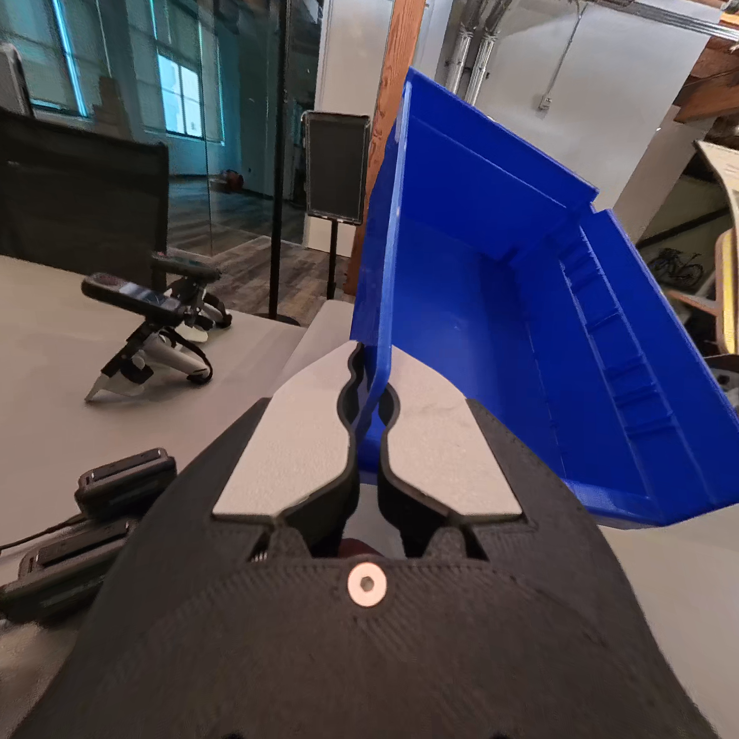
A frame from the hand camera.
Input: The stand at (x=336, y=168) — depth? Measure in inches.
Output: Estimated at 42.8 inches.
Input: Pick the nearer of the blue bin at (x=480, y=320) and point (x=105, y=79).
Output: The blue bin at (x=480, y=320) is closer.
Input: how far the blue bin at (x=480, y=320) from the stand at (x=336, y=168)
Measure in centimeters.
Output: It's about 105.9 centimeters.
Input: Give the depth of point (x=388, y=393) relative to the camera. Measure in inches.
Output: Somewhere near 3.8 inches.
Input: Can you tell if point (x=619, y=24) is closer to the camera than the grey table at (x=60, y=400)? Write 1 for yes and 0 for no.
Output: 0
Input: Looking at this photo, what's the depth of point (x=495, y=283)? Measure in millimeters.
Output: Roughly 327 millimeters from the viewpoint.
